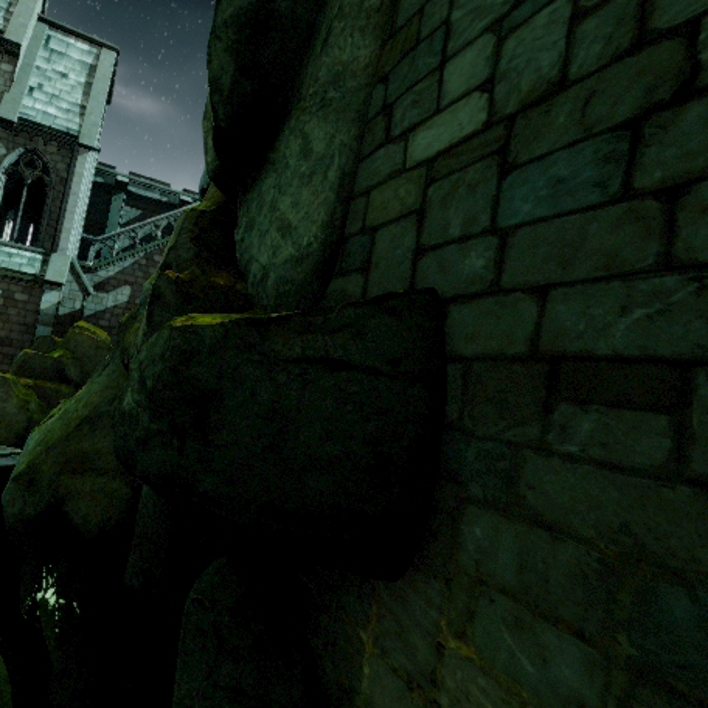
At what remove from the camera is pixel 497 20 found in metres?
3.79

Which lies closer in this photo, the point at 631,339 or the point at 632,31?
the point at 631,339

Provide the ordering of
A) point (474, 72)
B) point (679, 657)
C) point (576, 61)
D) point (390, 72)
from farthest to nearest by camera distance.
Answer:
point (390, 72), point (474, 72), point (576, 61), point (679, 657)

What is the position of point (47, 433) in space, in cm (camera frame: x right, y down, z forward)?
(-623, 161, 997)

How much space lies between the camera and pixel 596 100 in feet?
9.48

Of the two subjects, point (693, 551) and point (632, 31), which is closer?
point (693, 551)

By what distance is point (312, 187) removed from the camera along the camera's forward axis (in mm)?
5950

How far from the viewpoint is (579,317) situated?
9.06ft

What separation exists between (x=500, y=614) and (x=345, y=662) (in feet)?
6.04

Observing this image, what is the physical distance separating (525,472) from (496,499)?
28 cm

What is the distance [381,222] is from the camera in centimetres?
482

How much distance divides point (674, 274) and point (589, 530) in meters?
1.31

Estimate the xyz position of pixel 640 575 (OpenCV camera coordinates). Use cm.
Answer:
(128, 99, 229)

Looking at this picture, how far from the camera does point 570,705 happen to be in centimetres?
247

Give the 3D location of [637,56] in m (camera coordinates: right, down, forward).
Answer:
(1.54, -1.63, 2.71)

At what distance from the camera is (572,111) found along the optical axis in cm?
303

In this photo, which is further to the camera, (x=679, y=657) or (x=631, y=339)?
(x=631, y=339)

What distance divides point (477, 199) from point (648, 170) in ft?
4.16

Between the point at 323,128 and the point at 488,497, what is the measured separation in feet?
15.8

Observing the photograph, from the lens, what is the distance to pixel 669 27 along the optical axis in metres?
2.57

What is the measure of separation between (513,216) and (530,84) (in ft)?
3.08

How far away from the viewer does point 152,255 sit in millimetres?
24468

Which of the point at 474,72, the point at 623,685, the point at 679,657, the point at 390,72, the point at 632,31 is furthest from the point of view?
the point at 390,72
